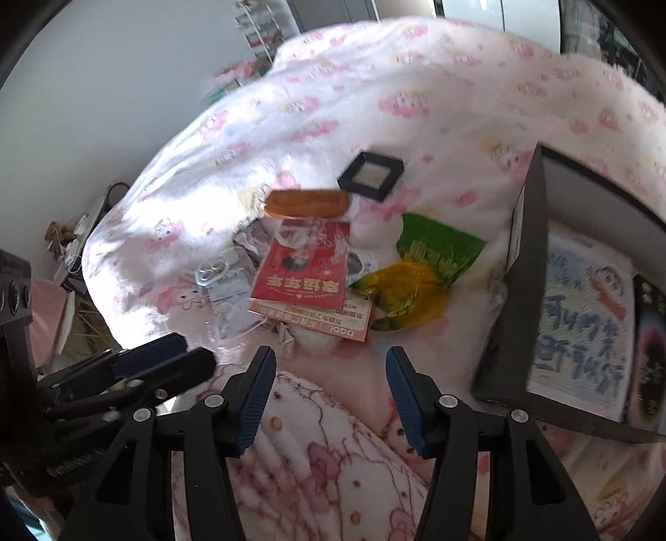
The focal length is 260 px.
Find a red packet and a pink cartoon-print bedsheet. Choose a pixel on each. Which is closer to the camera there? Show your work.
Red packet: pixel (304, 267), depth ≈ 26.5 cm
Pink cartoon-print bedsheet: pixel (461, 100), depth ≈ 32.2 cm
Compare the depths: 26.5 < 32.2
Closer: red packet
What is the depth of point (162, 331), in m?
0.25
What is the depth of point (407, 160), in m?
0.31
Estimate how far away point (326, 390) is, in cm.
21.8
